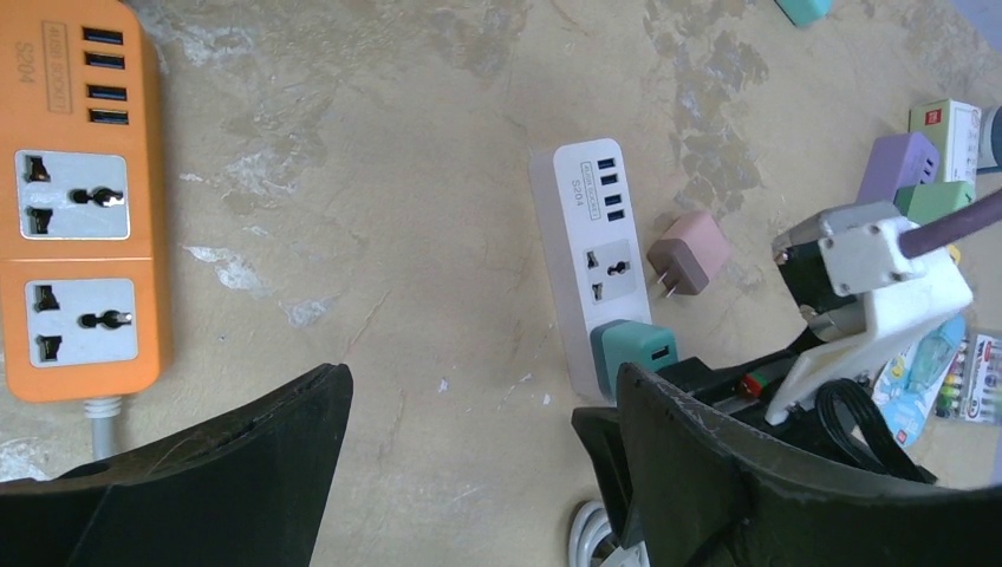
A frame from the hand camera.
In the photo, the orange power strip appears, relative to the plug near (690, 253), more to the left.
Against the orange power strip, in depth from the camera, the plug is farther.
